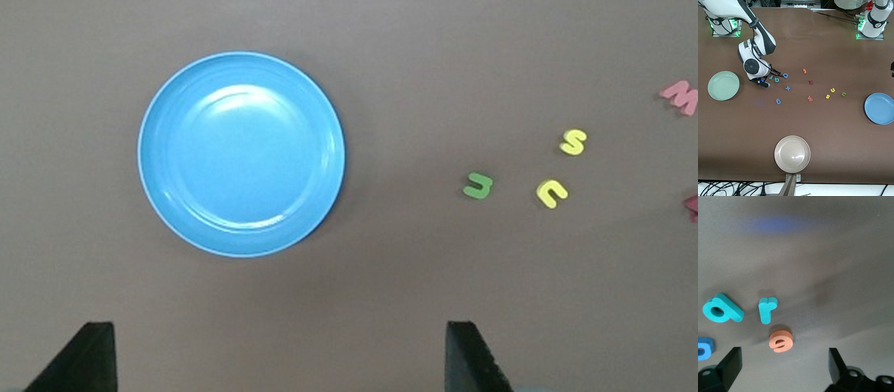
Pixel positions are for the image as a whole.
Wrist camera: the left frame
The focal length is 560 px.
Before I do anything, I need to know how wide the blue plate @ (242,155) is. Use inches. roughly 7.9 inches
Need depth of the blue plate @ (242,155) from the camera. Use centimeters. Roughly 55.3 centimeters.
